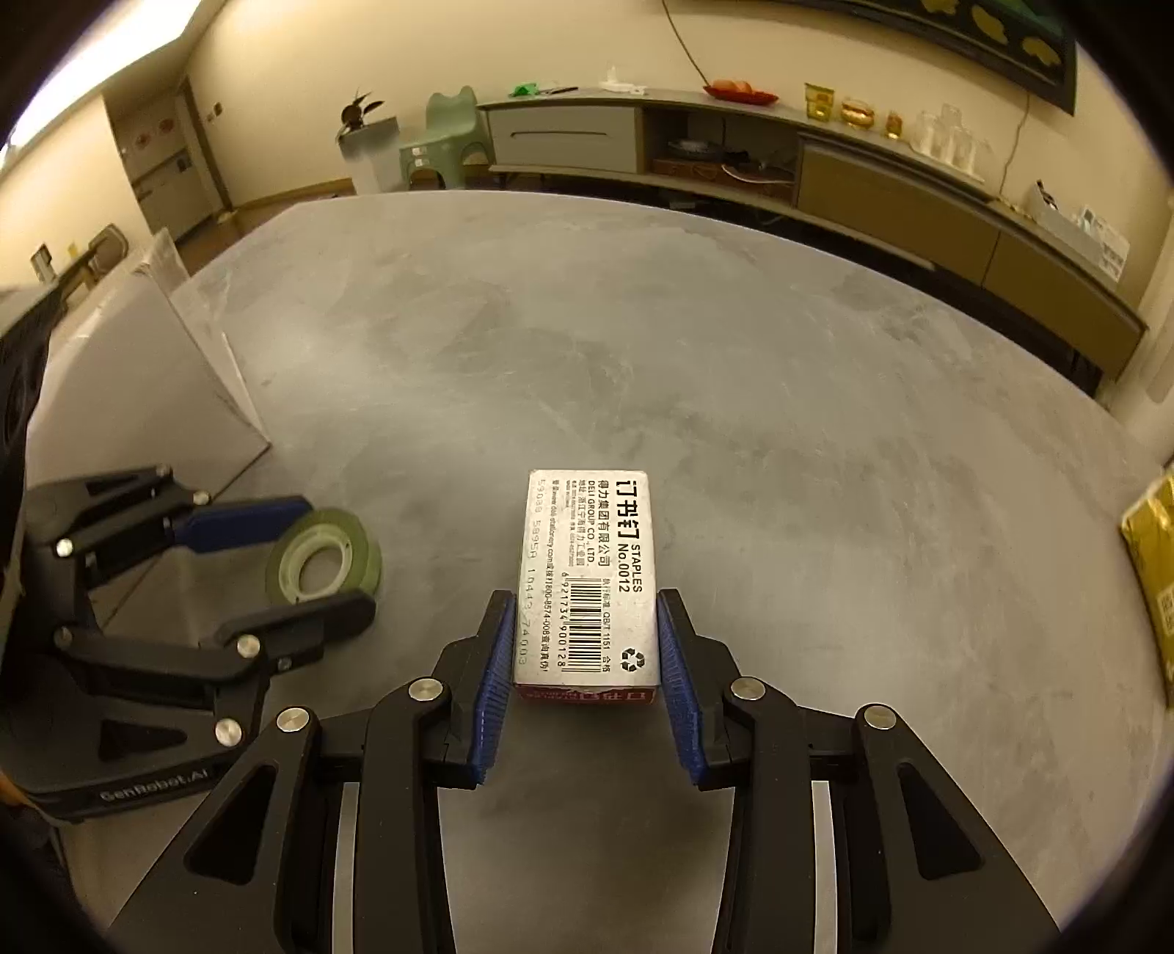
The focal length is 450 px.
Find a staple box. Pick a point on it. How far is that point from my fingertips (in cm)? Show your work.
Where the fingertips would meet: pixel (584, 611), depth ≈ 12.9 cm
Staple box: pixel (587, 579), depth ≈ 11.9 cm
Ahead = object depth - fingertip depth = 11.9 - 12.9 = -1.0 cm
Right of the fingertips ≈ 0.1 cm
Down from the fingertips ≈ -1.2 cm
Total distance = √(ahead² + right² + down²) = √((-1.0)² + 0.1² + (-1.2)²) = 1.6 cm
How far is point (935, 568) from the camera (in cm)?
13.0
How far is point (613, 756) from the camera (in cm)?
11.1
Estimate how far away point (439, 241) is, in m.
0.319
